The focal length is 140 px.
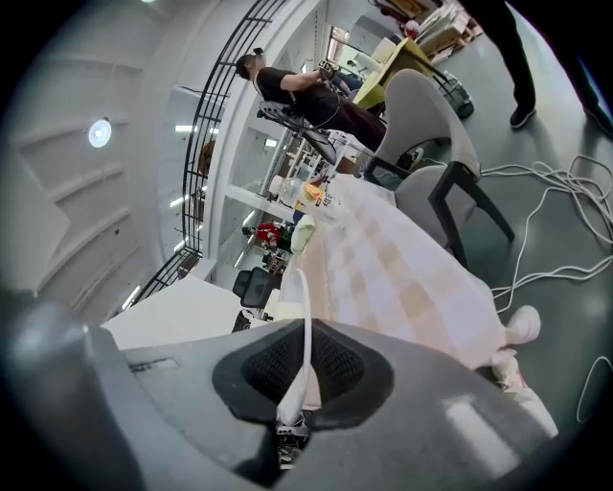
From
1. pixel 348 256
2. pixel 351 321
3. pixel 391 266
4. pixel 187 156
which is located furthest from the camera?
pixel 187 156

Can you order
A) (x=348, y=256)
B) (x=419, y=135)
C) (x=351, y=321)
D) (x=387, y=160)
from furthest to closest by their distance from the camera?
1. (x=387, y=160)
2. (x=419, y=135)
3. (x=348, y=256)
4. (x=351, y=321)

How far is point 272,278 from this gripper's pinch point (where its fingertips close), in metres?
1.664

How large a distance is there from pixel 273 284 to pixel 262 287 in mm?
129

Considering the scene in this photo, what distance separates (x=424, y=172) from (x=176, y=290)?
2.807 meters

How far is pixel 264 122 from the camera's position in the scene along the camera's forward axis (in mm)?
2777

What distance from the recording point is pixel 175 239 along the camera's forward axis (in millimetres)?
3576

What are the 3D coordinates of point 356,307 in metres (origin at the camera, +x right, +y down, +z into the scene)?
(0.071, 0.091, 0.196)

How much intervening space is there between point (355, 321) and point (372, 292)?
4.7 cm

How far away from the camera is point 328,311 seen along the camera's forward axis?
26.6 centimetres

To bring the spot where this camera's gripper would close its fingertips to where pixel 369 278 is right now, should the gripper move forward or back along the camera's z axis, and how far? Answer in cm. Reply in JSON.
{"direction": "forward", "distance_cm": 9.0}

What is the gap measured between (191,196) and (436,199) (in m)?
4.446

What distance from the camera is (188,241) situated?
12.271 ft

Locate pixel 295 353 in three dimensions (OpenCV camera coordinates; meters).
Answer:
(-0.009, 0.076, 0.087)

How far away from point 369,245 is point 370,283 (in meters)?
0.066

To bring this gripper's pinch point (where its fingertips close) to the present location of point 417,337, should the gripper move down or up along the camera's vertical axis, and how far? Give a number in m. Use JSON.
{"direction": "down", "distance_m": 0.030}

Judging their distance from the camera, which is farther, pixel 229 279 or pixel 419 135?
pixel 229 279

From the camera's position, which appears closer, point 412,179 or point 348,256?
point 348,256

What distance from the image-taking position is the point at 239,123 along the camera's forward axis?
214.0 cm

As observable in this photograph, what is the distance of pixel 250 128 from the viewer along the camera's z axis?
2601 mm

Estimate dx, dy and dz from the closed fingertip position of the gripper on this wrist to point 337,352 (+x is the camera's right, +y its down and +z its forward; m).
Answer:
(0.024, 0.008, -0.036)

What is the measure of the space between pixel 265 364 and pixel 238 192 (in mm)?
3382

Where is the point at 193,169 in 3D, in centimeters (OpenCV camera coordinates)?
(-273.0, -181.8, 271.8)

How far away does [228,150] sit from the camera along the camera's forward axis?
7.850 feet

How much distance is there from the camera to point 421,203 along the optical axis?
0.466m

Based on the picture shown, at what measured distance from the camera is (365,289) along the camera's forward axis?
19.5 centimetres

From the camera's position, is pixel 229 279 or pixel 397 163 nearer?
pixel 397 163
